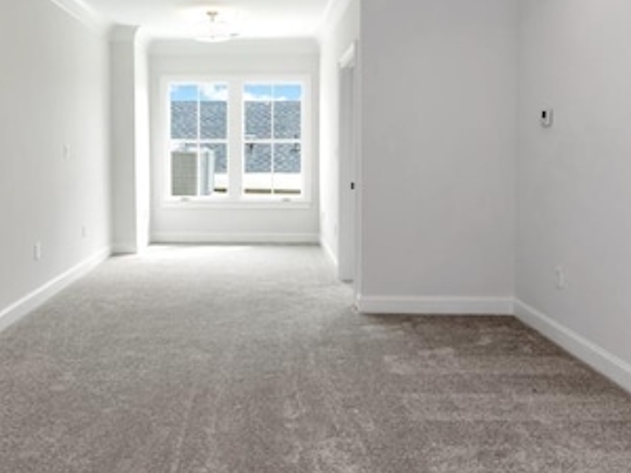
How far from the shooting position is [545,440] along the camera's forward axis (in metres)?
2.77

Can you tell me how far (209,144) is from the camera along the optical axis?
7.91 m

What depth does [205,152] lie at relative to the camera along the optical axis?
7920 millimetres

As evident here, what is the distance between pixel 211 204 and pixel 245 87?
5.29 ft

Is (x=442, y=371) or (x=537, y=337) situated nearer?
(x=442, y=371)

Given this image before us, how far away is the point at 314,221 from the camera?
805 cm

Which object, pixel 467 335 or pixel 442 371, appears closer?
pixel 442 371

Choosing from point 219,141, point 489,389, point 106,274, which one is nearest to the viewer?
point 489,389

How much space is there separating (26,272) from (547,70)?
12.5 ft

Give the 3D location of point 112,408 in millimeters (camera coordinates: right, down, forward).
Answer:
(-954, 795, 2802)

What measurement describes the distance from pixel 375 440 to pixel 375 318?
1.91 m

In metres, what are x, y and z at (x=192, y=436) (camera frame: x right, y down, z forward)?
(-0.53, 0.83, 2.59)

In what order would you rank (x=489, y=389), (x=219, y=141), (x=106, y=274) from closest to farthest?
(x=489, y=389) → (x=106, y=274) → (x=219, y=141)

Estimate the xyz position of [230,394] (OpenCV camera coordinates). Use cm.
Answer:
(-44, 77, 306)

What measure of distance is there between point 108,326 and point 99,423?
1540 mm

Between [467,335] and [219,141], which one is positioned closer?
[467,335]

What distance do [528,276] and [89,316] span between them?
3089 millimetres

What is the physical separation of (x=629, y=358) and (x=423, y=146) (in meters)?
1.86

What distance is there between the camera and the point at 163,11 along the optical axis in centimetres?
578

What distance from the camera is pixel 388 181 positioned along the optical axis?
14.9 feet

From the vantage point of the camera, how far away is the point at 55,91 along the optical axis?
4797 mm

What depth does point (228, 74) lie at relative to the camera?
7700 mm

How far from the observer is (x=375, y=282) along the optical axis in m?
4.65
